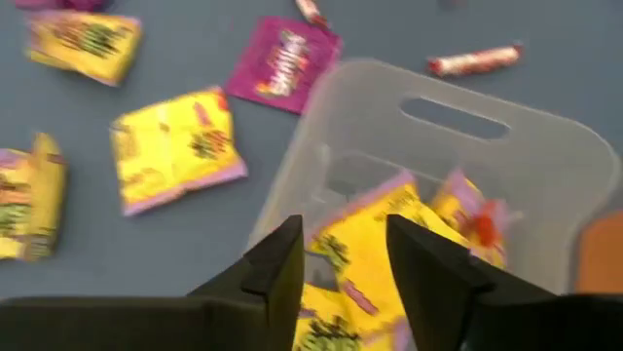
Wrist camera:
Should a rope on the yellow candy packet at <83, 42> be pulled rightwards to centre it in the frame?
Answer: yes
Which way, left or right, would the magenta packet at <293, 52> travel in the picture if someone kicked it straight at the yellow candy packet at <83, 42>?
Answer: left
